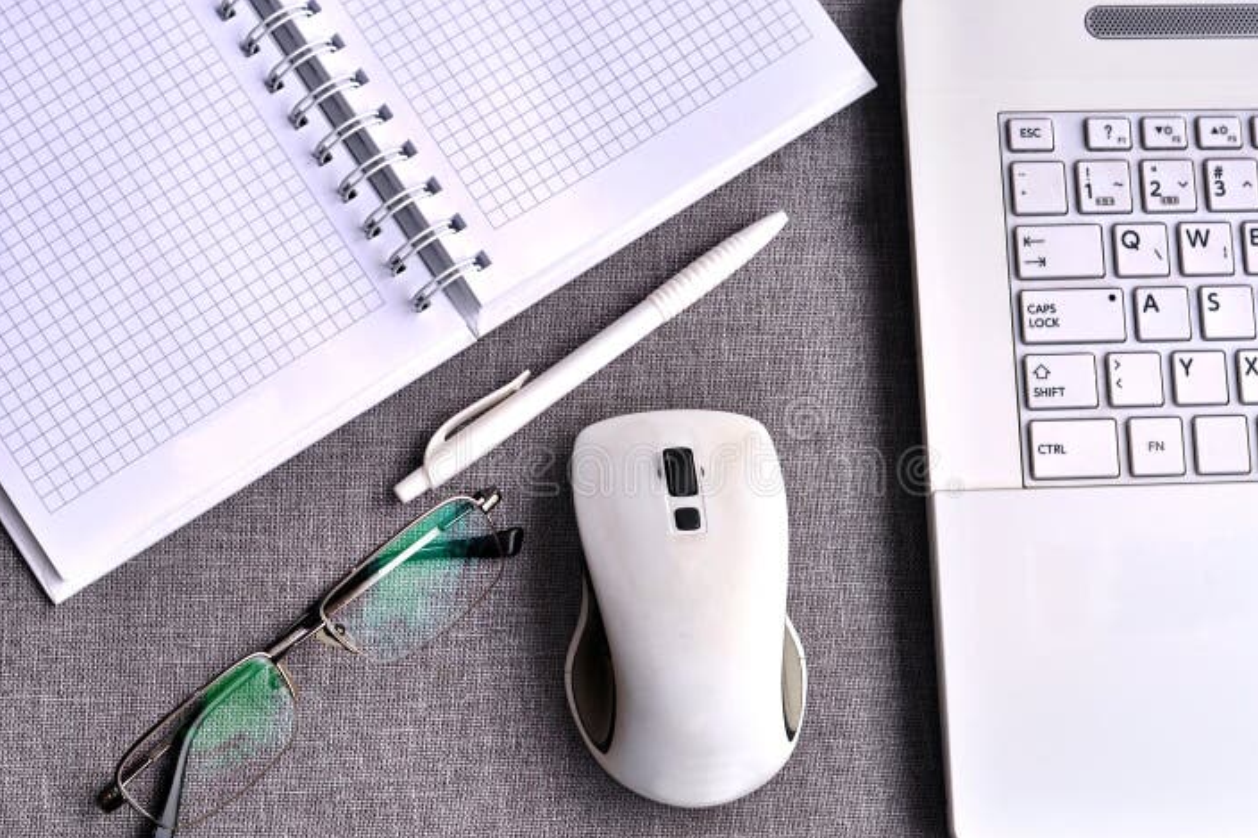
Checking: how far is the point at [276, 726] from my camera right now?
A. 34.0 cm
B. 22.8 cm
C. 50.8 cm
C. 50.8 cm
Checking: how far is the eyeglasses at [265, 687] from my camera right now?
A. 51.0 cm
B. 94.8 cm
A. 51.0 cm
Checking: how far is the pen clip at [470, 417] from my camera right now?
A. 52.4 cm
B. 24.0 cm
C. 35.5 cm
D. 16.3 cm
A. 52.4 cm
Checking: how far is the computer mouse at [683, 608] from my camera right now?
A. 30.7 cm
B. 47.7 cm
B. 47.7 cm
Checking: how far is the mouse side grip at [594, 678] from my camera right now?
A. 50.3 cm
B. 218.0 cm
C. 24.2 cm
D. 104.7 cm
A. 50.3 cm
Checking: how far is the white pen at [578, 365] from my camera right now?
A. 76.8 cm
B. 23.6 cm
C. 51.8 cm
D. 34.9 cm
C. 51.8 cm
